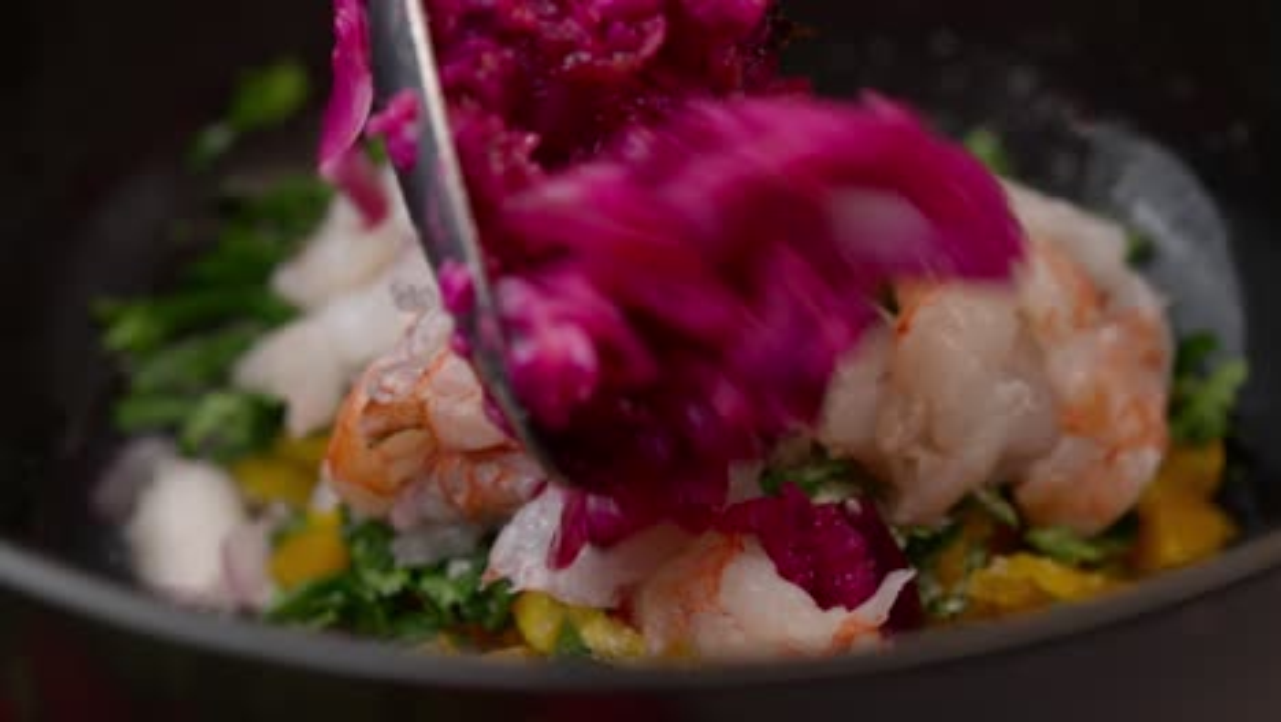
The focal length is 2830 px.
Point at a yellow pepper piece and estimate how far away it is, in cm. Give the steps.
Location: (1030, 583)
Opposite edges: (970, 589), (1112, 581)
Span in the image = √((1112 − 970)² + (589 − 581)²) = 142 px
Actual span ≈ 2.0 cm
Distance = focal length × actual span / span in the image = 2830 × 2.0 / 142 = 39.9 cm
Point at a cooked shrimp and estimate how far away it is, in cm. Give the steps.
Location: (1016, 384)
Opposite edges: (838, 452), (1164, 318)
Span in the image = √((1164 − 838)² + (452 − 318)²) = 352 px
Actual span ≈ 4.9 cm
Distance = focal length × actual span / span in the image = 2830 × 4.9 / 352 = 39.4 cm
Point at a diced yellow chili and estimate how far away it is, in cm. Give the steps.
Location: (581, 619)
Opposite edges: (513, 611), (644, 646)
Span in the image = √((644 − 513)² + (646 − 611)²) = 136 px
Actual span ≈ 1.8 cm
Distance = focal length × actual span / span in the image = 2830 × 1.8 / 136 = 37.5 cm
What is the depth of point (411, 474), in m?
0.388
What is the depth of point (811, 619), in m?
0.354
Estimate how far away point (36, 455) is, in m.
0.451
